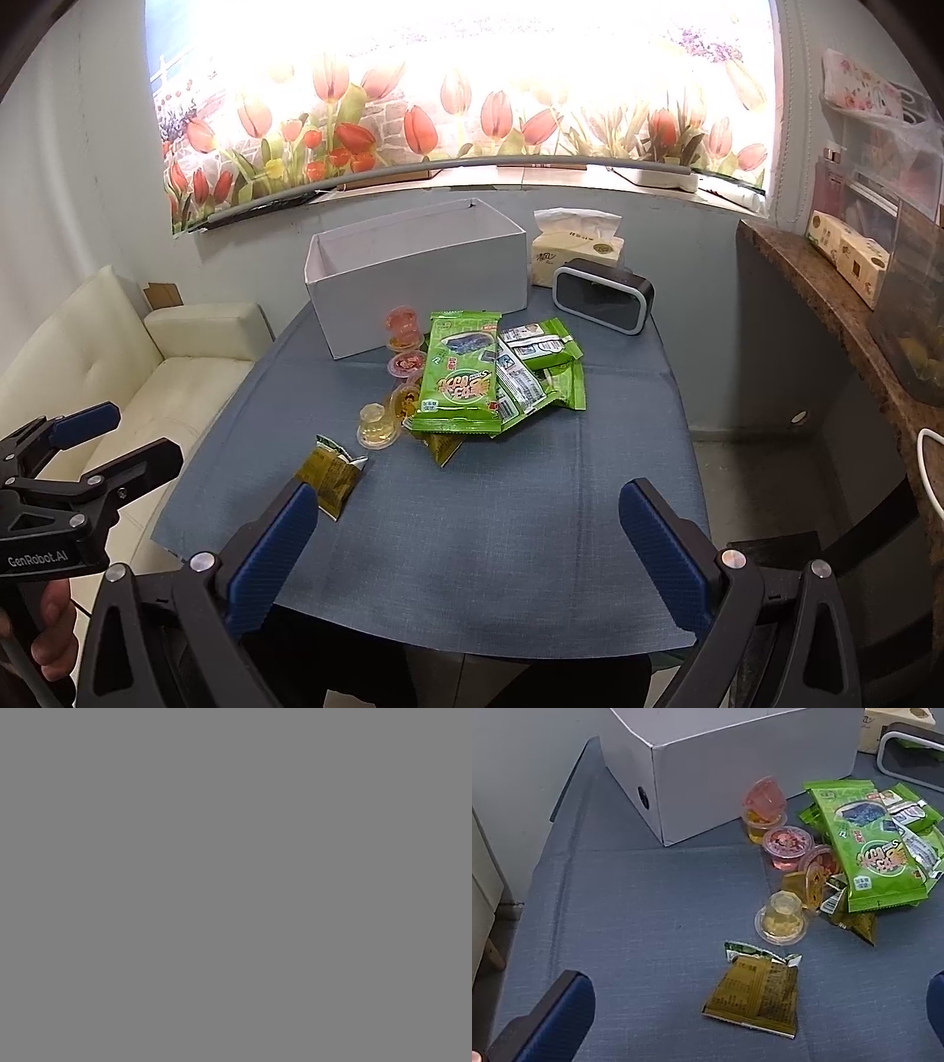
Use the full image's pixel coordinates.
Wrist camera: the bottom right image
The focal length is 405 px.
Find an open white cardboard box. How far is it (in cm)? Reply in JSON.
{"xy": [728, 750], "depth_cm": 39.6}
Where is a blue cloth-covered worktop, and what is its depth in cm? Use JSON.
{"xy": [652, 914], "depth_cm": 35.8}
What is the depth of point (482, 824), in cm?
80.1
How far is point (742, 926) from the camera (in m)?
0.355
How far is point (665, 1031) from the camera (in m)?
0.279
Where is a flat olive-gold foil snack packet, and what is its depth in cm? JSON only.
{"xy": [755, 990], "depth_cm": 29.1}
